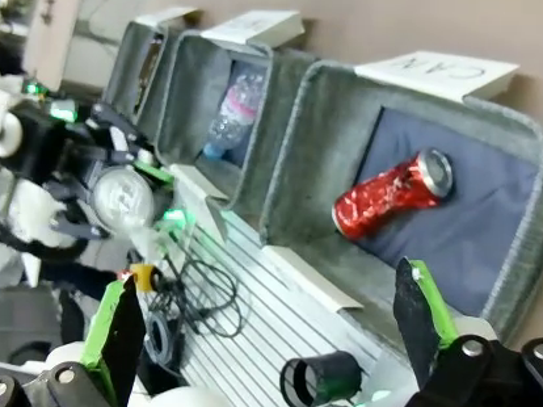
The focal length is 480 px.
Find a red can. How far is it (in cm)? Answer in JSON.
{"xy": [392, 193], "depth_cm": 46.6}
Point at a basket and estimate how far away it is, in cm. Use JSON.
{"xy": [517, 255], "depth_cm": 30.5}
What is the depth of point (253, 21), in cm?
67.0
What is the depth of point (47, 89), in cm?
203.8
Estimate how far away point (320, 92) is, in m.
0.520
